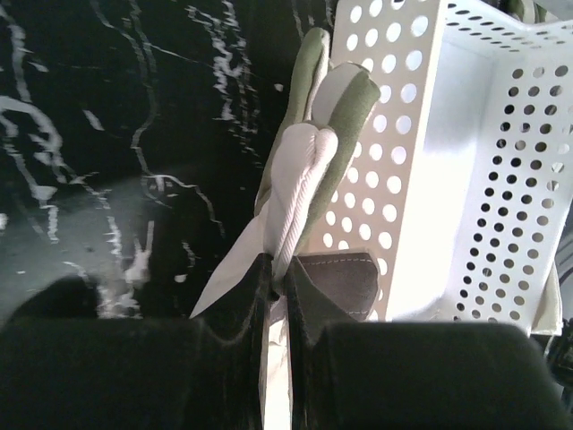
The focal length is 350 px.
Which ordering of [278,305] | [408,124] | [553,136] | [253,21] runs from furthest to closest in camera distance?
[553,136] → [253,21] → [408,124] → [278,305]

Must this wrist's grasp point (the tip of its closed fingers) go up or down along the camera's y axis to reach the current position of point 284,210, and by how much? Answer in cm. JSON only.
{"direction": "up", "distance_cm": 2.1}

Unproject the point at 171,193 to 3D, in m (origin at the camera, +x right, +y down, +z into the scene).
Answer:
(-0.058, -0.013, 0.189)

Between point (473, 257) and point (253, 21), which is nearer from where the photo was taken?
point (253, 21)

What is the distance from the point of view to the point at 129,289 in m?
0.190

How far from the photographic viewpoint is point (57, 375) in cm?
3.1

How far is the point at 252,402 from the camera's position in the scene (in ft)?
0.226

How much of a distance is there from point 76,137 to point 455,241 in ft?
1.008

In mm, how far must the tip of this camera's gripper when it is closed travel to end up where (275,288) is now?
21

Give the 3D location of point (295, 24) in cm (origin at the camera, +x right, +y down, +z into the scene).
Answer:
(0.9, -11.2, 20.3)

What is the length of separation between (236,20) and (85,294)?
163mm

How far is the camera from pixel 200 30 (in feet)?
0.575

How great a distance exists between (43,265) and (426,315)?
31.0 centimetres

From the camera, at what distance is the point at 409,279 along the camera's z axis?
29.7cm

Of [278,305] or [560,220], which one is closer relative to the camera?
[278,305]

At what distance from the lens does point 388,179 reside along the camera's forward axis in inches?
6.86

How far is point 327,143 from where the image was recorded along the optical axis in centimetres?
11.2

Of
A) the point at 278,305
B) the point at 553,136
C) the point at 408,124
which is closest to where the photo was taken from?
the point at 278,305

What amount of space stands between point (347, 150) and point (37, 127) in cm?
13.2

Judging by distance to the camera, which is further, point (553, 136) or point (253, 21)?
point (553, 136)

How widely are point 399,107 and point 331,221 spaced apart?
0.242ft

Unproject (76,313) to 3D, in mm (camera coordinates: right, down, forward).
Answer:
(-104, 49, 178)

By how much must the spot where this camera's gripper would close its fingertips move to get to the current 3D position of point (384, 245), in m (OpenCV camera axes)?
(0.054, -0.005, 0.029)

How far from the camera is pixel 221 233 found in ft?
0.695

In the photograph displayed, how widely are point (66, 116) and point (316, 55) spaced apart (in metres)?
0.117

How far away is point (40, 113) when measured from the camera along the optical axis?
149 mm

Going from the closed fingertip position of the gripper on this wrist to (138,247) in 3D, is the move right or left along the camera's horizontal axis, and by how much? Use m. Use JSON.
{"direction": "left", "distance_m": 0.075}
